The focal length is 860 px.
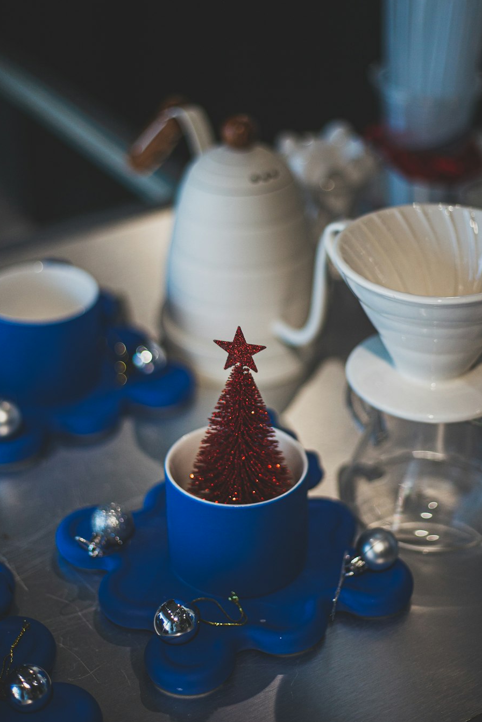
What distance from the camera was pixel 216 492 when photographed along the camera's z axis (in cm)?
46

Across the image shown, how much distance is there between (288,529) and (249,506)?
0.11 feet

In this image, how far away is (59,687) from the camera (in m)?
0.42

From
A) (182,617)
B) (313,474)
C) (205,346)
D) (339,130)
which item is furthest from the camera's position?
(339,130)

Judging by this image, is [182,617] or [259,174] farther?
[259,174]

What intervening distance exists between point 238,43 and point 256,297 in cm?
155

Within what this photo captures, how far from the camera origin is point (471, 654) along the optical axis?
0.46 m

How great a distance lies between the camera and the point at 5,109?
4.06ft

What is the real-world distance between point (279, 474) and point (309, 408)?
0.60 ft

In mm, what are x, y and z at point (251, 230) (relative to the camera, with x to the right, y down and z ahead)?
(7, -92, 605)

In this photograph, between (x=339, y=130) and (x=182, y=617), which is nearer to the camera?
(x=182, y=617)

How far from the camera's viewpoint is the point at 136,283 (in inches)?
31.1

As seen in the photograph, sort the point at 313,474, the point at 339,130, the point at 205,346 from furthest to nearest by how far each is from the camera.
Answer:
the point at 339,130, the point at 205,346, the point at 313,474

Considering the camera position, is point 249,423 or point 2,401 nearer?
point 249,423

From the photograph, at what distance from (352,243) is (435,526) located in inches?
7.4

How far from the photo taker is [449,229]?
0.51 meters

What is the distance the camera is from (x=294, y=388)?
66 centimetres

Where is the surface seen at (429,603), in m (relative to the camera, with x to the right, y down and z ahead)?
(0.11, 0.14, 0.49)

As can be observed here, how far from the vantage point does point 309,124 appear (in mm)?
2055

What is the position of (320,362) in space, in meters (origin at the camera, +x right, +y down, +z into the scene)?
(0.06, 0.00, 0.69)

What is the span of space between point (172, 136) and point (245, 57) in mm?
1426

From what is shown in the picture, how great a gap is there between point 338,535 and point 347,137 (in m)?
0.42

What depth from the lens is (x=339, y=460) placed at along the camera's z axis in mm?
592
